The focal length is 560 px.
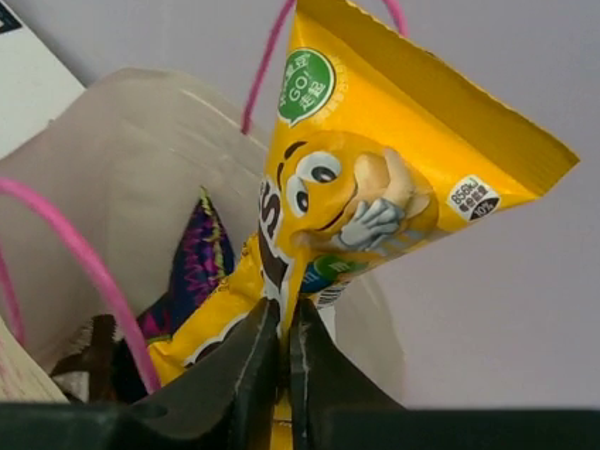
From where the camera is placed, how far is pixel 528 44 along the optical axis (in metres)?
0.27

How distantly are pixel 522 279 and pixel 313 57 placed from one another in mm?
262

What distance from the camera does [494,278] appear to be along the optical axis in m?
0.35

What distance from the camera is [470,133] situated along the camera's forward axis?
10.7 centimetres

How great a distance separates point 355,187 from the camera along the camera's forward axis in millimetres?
110

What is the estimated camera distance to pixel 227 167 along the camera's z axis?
11.79 inches

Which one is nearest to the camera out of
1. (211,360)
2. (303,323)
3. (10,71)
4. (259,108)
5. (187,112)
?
(211,360)

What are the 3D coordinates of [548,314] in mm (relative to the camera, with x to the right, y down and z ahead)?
(151, 55, 330)

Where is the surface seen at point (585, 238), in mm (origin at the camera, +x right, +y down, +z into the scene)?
(152, 7, 291)

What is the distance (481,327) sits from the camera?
14.78 inches

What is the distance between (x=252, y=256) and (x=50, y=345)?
27.1 centimetres

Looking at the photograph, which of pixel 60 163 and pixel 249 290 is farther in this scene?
pixel 60 163

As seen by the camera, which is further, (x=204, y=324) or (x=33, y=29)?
(x=33, y=29)

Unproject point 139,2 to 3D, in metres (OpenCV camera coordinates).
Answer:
(-0.138, -0.192, 0.487)

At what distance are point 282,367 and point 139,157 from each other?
22.0 centimetres

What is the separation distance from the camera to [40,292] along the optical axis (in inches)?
12.38

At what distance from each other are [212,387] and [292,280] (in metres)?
0.04

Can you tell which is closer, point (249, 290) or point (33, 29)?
point (249, 290)

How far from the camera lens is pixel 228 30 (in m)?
0.42

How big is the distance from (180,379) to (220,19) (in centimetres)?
37.9

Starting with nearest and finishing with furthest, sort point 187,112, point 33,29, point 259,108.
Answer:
point 187,112, point 259,108, point 33,29

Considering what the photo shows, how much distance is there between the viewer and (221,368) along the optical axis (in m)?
0.09

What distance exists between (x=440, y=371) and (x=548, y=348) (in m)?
0.10
